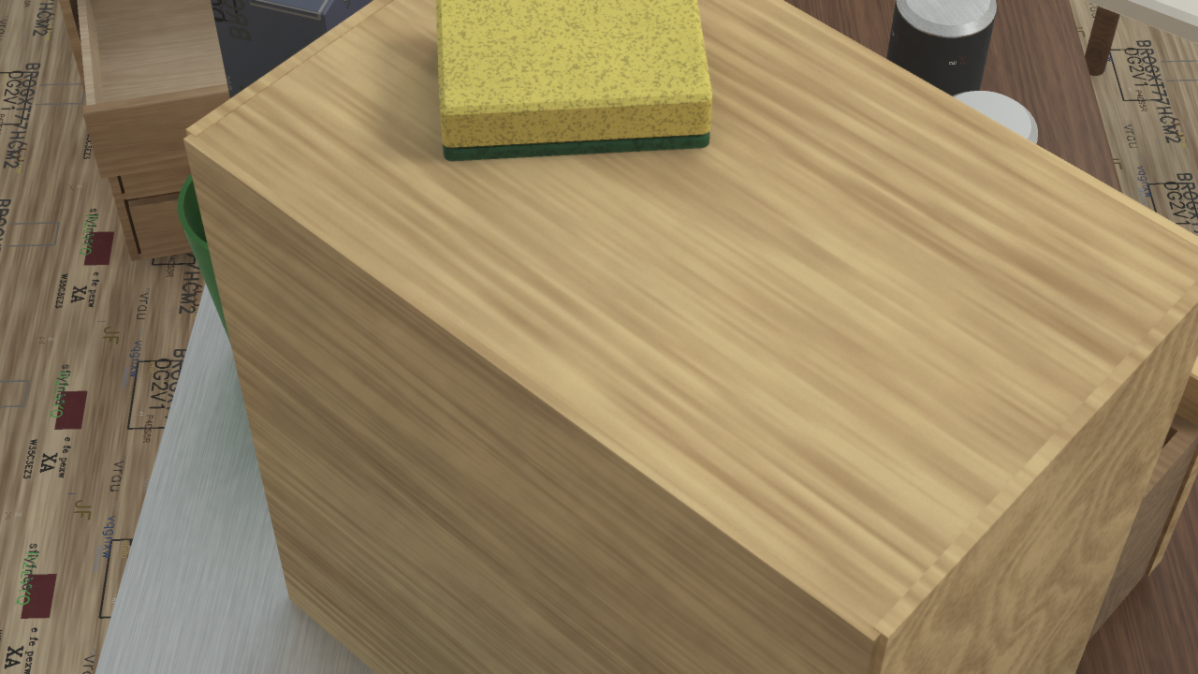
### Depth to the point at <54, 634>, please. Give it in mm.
It's 1895 millimeters away.

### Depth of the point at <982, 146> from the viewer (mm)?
The depth is 705 millimeters.

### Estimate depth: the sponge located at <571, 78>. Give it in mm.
About 689 millimeters.

